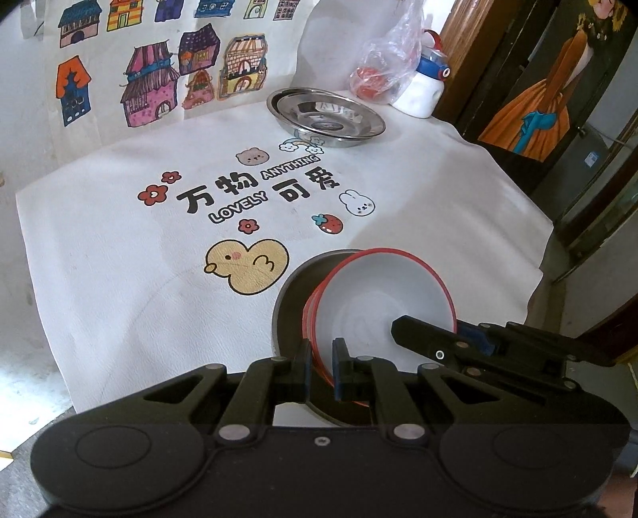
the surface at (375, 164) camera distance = 0.387 m
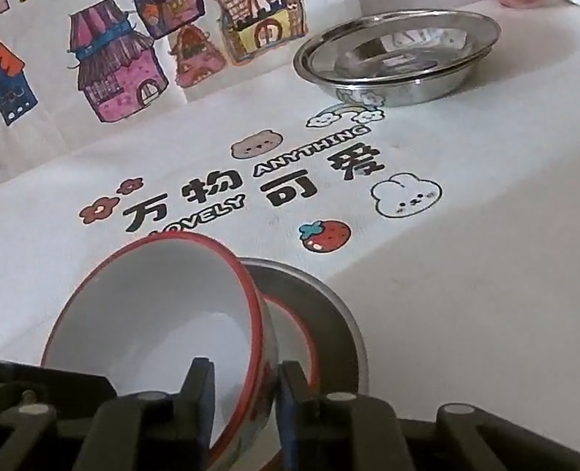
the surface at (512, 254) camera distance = 0.253 m
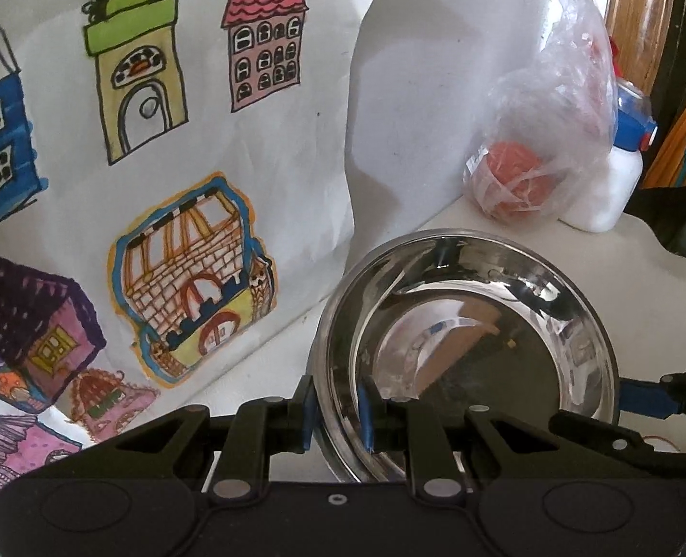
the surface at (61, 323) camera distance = 0.107 m
